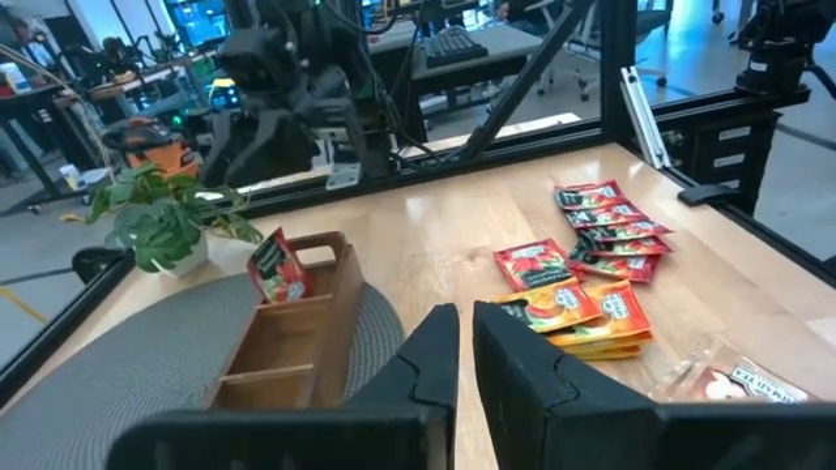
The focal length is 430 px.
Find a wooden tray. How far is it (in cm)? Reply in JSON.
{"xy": [285, 372], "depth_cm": 29.1}
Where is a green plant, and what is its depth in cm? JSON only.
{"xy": [154, 206], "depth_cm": 48.8}
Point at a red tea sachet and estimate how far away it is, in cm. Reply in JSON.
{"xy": [280, 276], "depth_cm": 39.4}
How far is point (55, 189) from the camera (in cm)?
396.8
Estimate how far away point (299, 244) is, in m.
0.42
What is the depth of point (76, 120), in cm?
403.7
